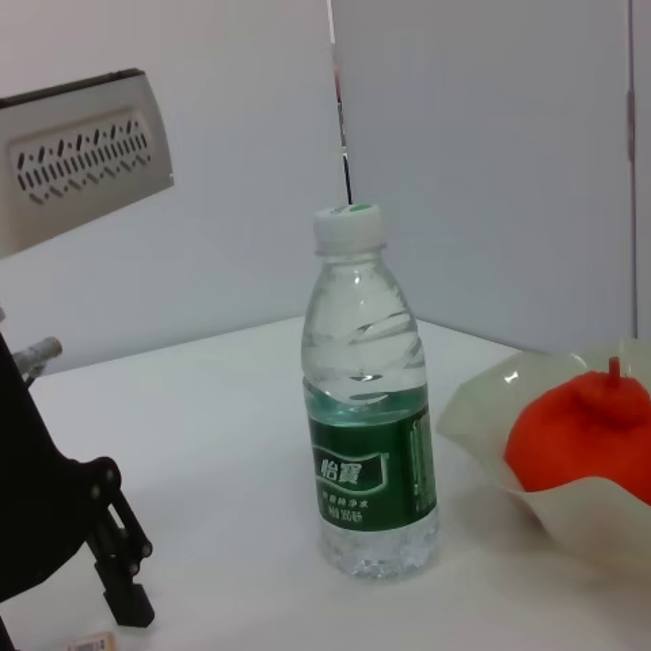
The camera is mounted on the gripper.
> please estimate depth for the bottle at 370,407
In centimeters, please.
37.8 cm
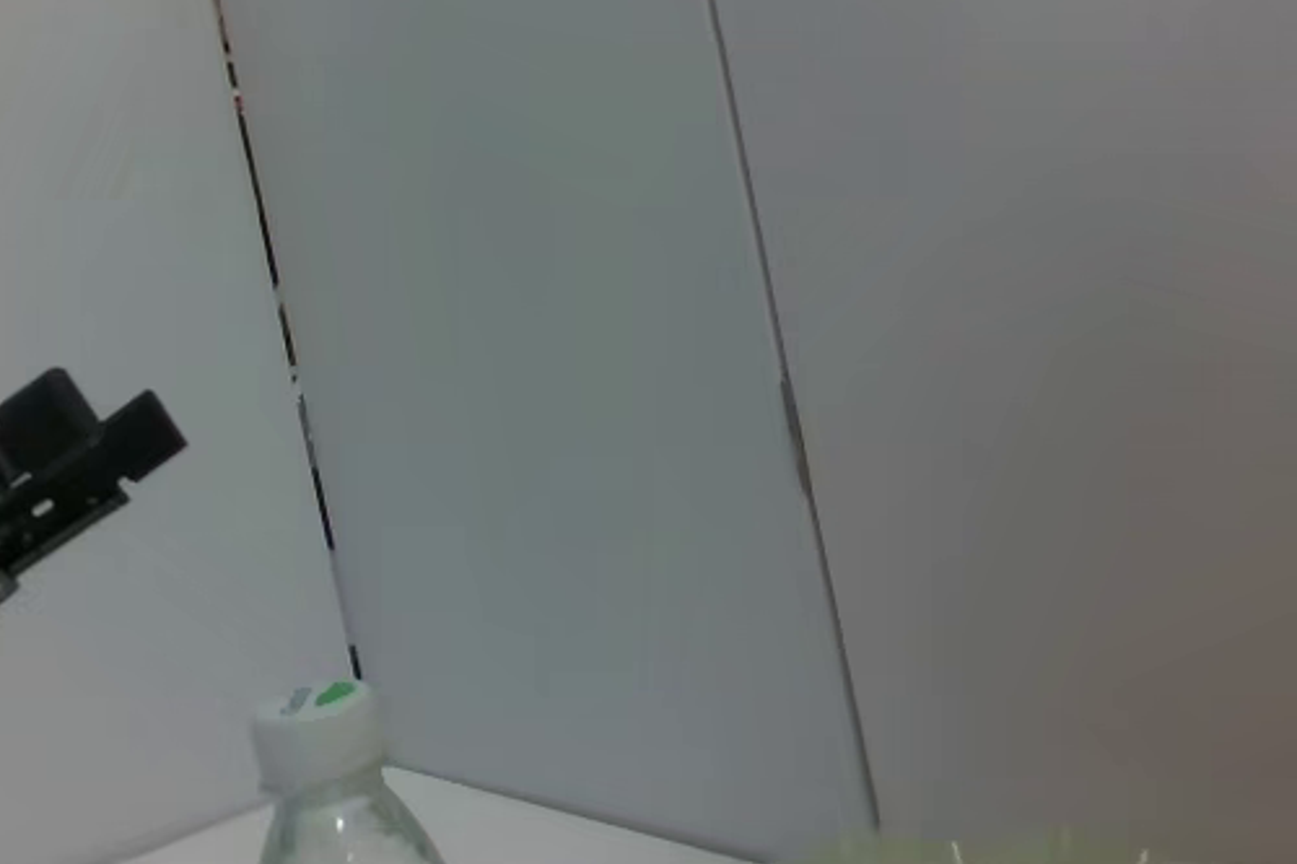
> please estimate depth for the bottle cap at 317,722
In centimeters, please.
38.6 cm
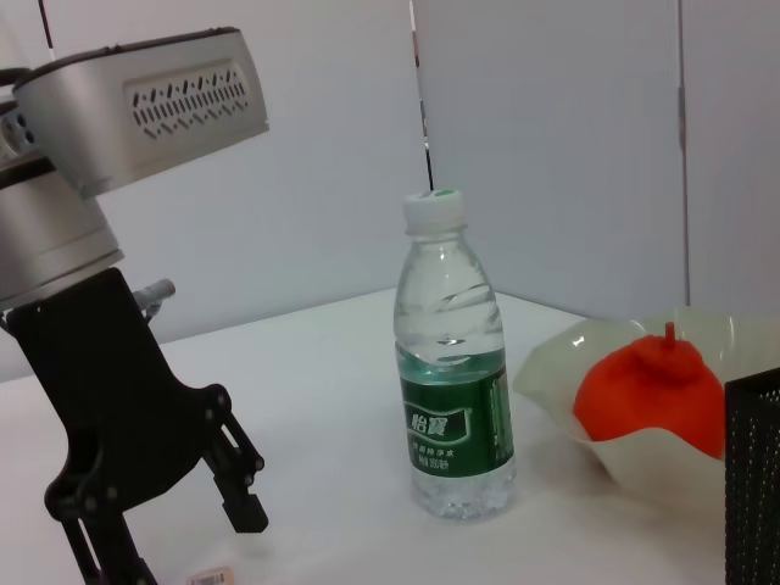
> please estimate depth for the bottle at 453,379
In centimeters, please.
38.8 cm
